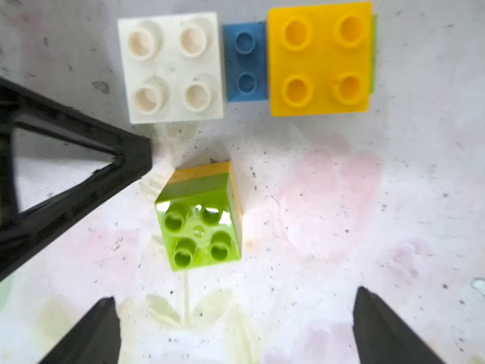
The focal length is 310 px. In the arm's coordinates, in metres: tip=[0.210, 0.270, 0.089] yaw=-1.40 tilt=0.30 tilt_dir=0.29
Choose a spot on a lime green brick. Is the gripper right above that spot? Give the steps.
Lime green brick: pixel (197, 204)
Going straight down, the gripper lands at: (240, 247)
Offset right in the image ≈ -0.018 m
Offset up in the image ≈ 0.018 m
Image right, in the arm's axes = (cos(yaw), sin(yaw)) = (cos(-1.40), sin(-1.40)) = (0.170, -0.985)
Image up, in the arm's axes = (-sin(yaw), cos(yaw)) = (0.985, 0.170)
Move = offset right × image right + offset up × image up = -0.018 × (0.170, -0.985) + 0.018 × (0.985, 0.170) = (0.015, 0.021) m
New position = tip + move = (0.210, 0.270) + (0.015, 0.021) = (0.225, 0.291) m
Length of the move = √(0.015² + 0.021²) = 0.026 m
Lined up (within 0.02 m)? 0.026 ≥ 0.02, so no
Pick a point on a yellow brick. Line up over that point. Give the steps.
Yellow brick: pixel (318, 38)
Going straight down, the gripper lands at: (240, 247)
Offset right in the image ≈ 0.023 m
Offset up in the image ≈ 0.077 m
Image right, in the arm's axes = (cos(yaw), sin(yaw)) = (cos(-1.40), sin(-1.40)) = (0.170, -0.985)
Image up, in the arm's axes = (-sin(yaw), cos(yaw)) = (0.985, 0.170)
Move = offset right × image right + offset up × image up = 0.023 × (0.170, -0.985) + 0.077 × (0.985, 0.170) = (0.080, -0.010) m
New position = tip + move = (0.210, 0.270) + (0.080, -0.010) = (0.290, 0.260) m
Length of the move = √(0.080² + (-0.010)²) = 0.081 m
Already lined up (within 0.02 m)? 0.081 ≥ 0.02, so no
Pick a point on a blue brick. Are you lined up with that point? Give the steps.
Blue brick: pixel (249, 63)
Going straight down, the gripper lands at: (240, 247)
Offset right in the image ≈ 0.003 m
Offset up in the image ≈ 0.071 m
Image right, in the arm's axes = (cos(yaw), sin(yaw)) = (cos(-1.40), sin(-1.40)) = (0.170, -0.985)
Image up, in the arm's axes = (-sin(yaw), cos(yaw)) = (0.985, 0.170)
Move = offset right × image right + offset up × image up = 0.003 × (0.170, -0.985) + 0.071 × (0.985, 0.170) = (0.070, 0.009) m
New position = tip + move = (0.210, 0.270) + (0.070, 0.009) = (0.280, 0.279) m
Length of the move = √(0.070² + 0.009²) = 0.071 m
Lined up (within 0.02 m)? 0.071 ≥ 0.02, so no
